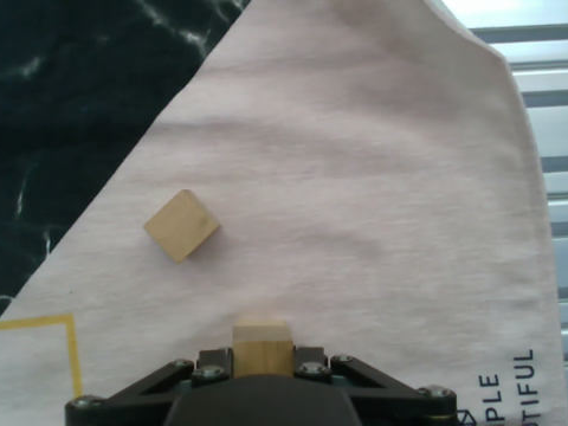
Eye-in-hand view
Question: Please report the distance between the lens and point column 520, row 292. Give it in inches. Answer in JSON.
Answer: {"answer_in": 12.8}

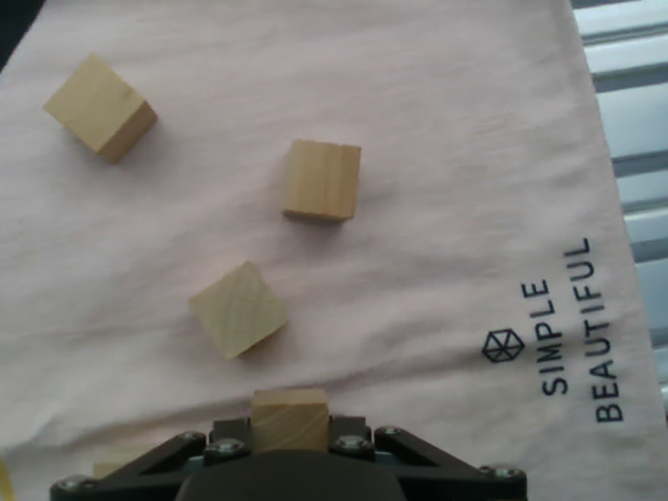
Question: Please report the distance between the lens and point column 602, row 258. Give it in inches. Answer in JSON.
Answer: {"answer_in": 11.8}

